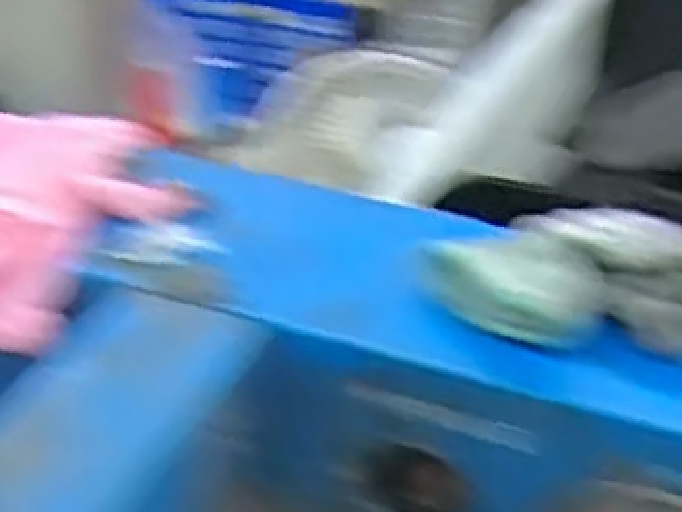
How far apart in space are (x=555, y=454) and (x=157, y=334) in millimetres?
146

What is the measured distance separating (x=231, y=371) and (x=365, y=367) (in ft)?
0.158

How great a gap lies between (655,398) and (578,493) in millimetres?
43

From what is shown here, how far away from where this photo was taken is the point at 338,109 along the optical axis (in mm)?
867

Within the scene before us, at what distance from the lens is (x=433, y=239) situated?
437 millimetres

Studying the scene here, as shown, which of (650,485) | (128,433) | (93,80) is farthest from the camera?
(93,80)

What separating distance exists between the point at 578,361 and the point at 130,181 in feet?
0.652

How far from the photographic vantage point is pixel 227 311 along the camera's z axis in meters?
0.425

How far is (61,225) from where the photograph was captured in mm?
448

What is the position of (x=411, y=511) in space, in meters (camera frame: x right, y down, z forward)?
(0.027, 0.096, 0.438)

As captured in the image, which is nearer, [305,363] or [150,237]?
[305,363]

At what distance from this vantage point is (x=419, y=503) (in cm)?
43.5

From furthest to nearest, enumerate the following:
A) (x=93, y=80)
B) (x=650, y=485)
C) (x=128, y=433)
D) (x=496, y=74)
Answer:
(x=93, y=80), (x=496, y=74), (x=650, y=485), (x=128, y=433)

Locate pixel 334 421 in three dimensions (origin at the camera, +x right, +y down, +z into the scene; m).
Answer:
(-0.003, 0.060, 0.422)

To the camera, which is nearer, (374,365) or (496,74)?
(374,365)

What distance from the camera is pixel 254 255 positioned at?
456 millimetres

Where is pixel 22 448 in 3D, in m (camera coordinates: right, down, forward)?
(-0.097, 0.059, 0.348)

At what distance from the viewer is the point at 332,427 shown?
1.390 feet

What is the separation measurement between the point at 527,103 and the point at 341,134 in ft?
0.647

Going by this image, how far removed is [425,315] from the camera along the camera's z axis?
1.380 feet

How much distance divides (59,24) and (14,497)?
0.813m

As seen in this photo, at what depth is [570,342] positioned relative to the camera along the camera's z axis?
0.410m

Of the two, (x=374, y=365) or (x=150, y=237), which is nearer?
(x=374, y=365)
